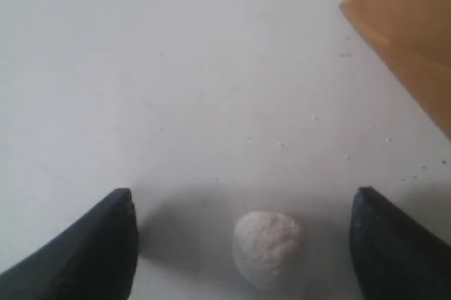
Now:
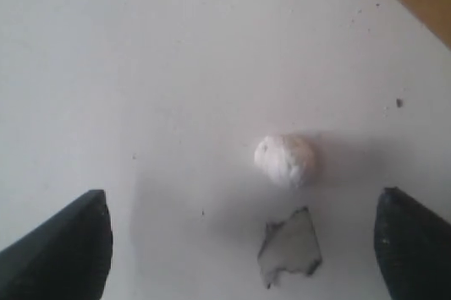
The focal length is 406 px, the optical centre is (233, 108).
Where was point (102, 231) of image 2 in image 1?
on the gripper
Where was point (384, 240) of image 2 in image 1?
on the gripper
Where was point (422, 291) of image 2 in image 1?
on the gripper
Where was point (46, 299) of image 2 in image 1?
on the gripper
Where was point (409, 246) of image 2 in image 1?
on the gripper
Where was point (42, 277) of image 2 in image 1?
on the gripper
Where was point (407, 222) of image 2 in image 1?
on the gripper
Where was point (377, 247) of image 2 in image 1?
on the gripper
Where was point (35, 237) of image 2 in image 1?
on the gripper
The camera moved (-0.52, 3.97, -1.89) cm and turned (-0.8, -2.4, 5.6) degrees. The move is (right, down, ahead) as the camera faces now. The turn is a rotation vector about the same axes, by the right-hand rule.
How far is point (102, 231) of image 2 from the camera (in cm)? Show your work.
Match in image 1: it moves with the camera, so can't triangulate
Estimated depth ≈ 11.1 cm
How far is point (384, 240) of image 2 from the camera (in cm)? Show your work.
Match in image 1: it moves with the camera, so can't triangulate
Estimated depth ≈ 11.3 cm
